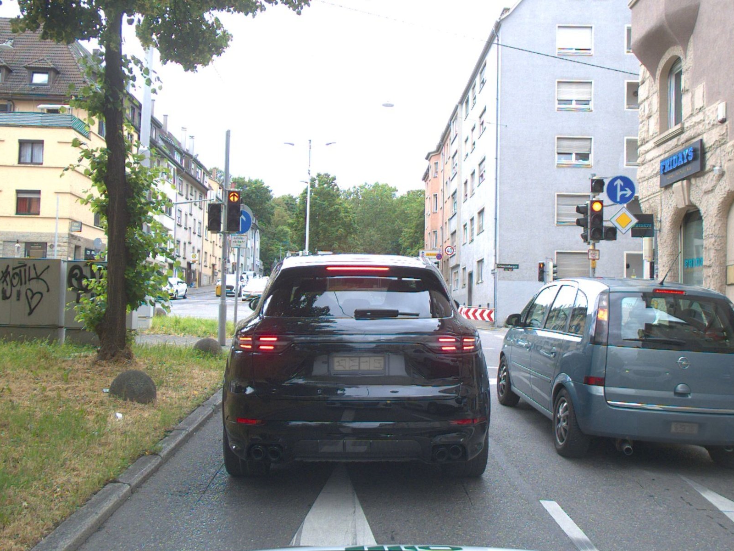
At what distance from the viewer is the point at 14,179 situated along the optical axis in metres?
46.1

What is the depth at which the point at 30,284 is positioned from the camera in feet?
40.3

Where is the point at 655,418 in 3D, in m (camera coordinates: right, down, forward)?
(2.38, 1.12, 6.11)

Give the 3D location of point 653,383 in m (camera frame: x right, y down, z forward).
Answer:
(2.37, 0.85, 6.15)

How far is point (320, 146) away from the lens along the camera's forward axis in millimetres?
47043

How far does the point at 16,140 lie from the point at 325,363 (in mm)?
47609

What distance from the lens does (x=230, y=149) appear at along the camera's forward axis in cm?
1557

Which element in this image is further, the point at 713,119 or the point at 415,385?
the point at 713,119

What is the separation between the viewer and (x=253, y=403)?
194 inches

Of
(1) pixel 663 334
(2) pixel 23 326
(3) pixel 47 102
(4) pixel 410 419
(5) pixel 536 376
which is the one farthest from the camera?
(3) pixel 47 102

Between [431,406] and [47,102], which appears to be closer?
[431,406]

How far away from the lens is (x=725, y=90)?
1406 cm

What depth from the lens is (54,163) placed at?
46284 millimetres

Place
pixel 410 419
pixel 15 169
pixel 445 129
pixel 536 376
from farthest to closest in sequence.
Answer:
pixel 445 129, pixel 15 169, pixel 536 376, pixel 410 419

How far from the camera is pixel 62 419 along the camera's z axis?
641 centimetres

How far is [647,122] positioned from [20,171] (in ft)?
132

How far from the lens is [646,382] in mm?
6165

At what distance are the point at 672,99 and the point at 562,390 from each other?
12.3m

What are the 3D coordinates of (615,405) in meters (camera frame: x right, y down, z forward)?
(2.07, 1.03, 6.17)

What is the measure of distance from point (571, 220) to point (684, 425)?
3133 cm

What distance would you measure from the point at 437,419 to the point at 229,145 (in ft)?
38.6

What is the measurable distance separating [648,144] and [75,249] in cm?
3867
